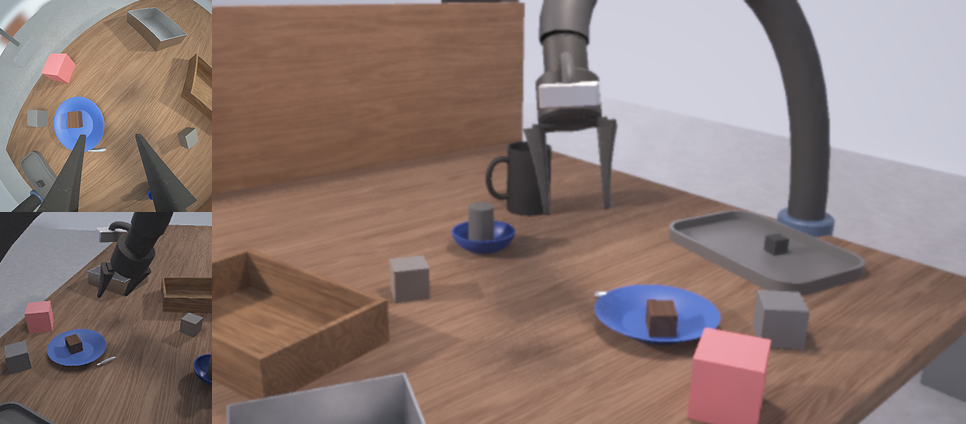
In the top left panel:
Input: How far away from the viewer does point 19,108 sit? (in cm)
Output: 132.9 cm.
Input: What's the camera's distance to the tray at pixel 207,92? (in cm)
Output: 21.0 cm.
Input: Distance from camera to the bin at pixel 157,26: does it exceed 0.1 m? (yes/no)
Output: Yes.
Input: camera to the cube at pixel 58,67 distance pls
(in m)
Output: 0.217 m.
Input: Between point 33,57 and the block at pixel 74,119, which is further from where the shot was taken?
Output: Point 33,57.
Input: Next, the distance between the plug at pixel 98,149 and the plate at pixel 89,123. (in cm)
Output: 7.3 cm.
